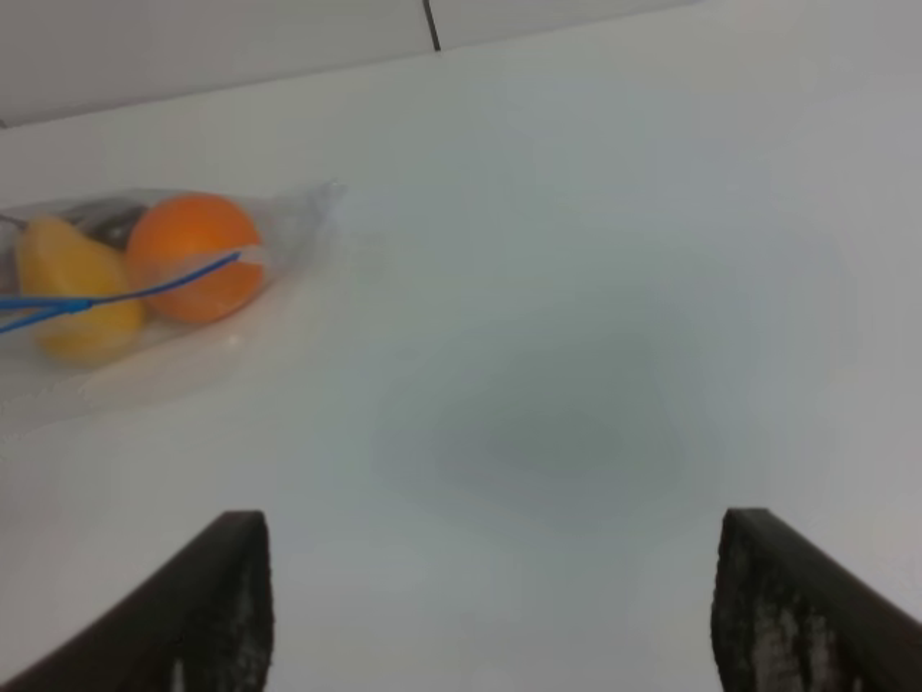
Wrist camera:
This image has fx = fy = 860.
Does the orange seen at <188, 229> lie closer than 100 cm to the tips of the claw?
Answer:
yes
